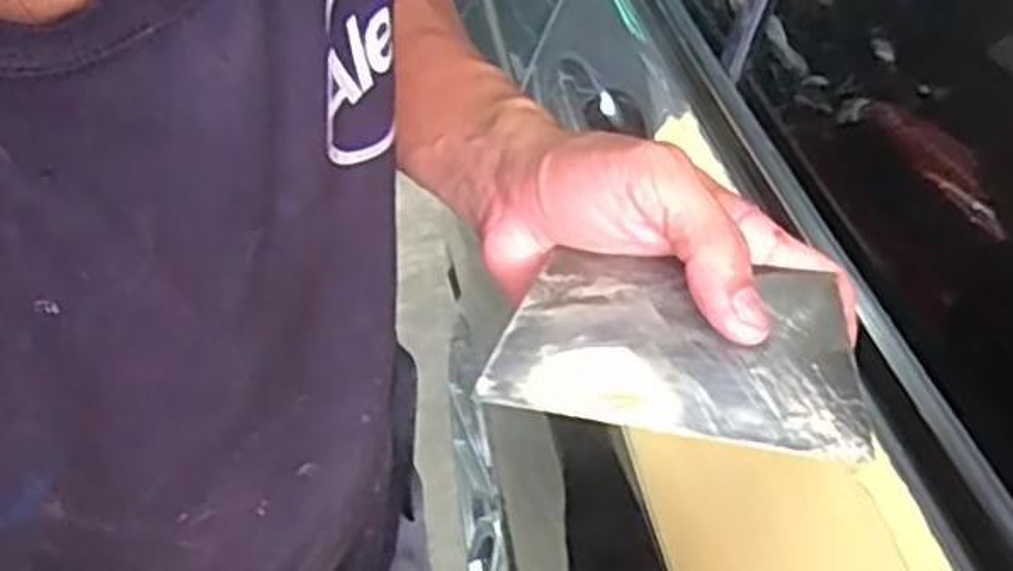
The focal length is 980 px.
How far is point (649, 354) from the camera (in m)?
0.326
